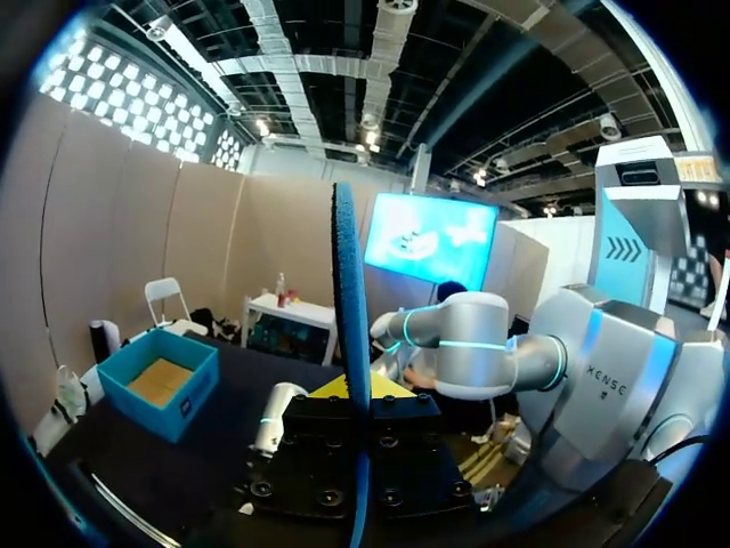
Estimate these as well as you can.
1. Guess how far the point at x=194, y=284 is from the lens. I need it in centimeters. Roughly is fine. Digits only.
218
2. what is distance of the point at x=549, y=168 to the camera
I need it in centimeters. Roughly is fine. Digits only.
415
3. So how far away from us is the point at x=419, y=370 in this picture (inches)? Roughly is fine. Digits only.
54
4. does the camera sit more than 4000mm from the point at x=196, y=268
No
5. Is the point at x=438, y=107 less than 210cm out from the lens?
No
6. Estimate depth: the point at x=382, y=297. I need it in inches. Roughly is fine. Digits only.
89
